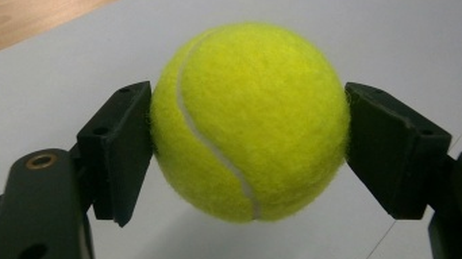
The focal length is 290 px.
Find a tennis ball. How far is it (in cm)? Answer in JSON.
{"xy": [250, 112], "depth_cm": 8.3}
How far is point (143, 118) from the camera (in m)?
0.099
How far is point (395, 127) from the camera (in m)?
0.084
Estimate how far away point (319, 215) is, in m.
0.202
